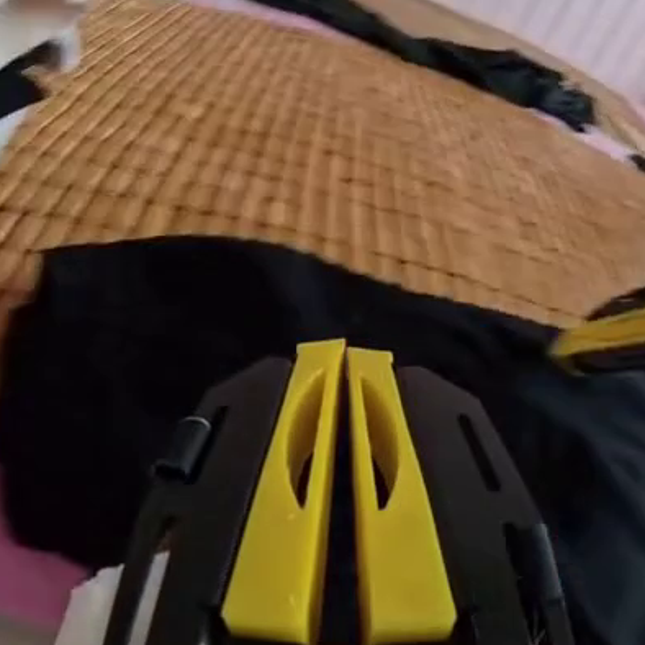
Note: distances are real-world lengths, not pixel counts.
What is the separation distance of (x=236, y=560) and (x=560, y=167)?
3.118 ft

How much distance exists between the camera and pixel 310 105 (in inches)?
24.78

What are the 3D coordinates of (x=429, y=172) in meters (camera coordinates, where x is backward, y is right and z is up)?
(-0.599, 0.144, 0.205)

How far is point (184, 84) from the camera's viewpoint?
0.580 m

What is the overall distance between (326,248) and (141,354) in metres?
0.219

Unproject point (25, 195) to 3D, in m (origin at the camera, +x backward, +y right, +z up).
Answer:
(-0.375, -0.279, 0.119)

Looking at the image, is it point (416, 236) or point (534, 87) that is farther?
point (534, 87)

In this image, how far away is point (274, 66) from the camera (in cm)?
70.0

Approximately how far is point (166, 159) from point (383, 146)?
0.990 ft

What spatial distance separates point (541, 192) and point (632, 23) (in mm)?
1952

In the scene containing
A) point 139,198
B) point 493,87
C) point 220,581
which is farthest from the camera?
point 493,87

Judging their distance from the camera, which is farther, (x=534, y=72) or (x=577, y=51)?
(x=577, y=51)

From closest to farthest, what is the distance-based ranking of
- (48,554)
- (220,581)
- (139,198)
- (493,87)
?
1. (220,581)
2. (48,554)
3. (139,198)
4. (493,87)

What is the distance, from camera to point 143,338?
27.5cm

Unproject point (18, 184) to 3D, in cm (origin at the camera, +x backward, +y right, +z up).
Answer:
(-38.2, -29.3, 13.4)

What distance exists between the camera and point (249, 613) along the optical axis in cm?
5.9

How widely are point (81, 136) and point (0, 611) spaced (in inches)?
17.76

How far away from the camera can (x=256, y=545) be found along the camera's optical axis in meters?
0.069

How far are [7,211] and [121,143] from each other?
15.3 cm

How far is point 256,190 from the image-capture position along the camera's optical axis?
46.3 cm

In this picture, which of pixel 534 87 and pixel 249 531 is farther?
pixel 534 87

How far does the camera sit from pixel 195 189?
0.440m

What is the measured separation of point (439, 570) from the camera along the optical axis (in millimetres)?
64
